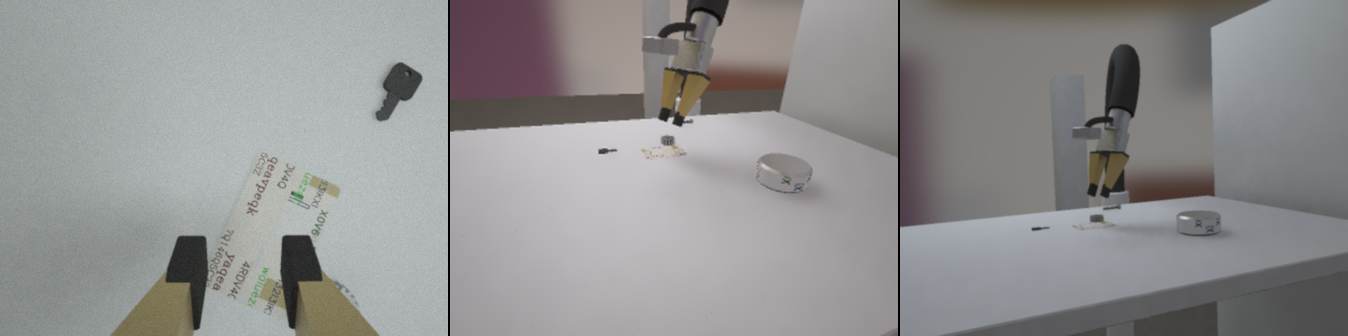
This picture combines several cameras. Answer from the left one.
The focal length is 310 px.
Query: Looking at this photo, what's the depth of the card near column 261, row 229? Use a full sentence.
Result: From the lens, the card near column 261, row 229 is about 18.2 cm away.
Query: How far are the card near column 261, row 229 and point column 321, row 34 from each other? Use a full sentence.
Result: The segment joining the card near column 261, row 229 and point column 321, row 34 has a length of 12.5 cm.
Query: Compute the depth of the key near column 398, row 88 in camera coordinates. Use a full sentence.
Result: By my estimate, the key near column 398, row 88 is 17.9 cm from the camera.
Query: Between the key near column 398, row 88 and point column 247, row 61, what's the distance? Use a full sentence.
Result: The 3D distance between the key near column 398, row 88 and point column 247, row 61 comes to 9.4 cm.
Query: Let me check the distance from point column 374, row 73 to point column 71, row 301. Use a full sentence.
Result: The 3D distance between point column 374, row 73 and point column 71, row 301 comes to 22.6 cm.
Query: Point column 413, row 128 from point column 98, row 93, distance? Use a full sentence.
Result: Taking depth into account, point column 413, row 128 and point column 98, row 93 are 19.3 cm apart.
